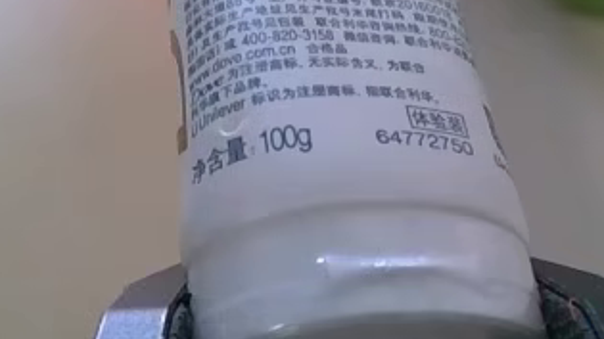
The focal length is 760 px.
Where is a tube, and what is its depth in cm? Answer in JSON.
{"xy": [328, 75], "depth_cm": 8.7}
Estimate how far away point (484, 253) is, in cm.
7.9
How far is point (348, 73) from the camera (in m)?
0.087
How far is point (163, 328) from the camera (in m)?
0.077
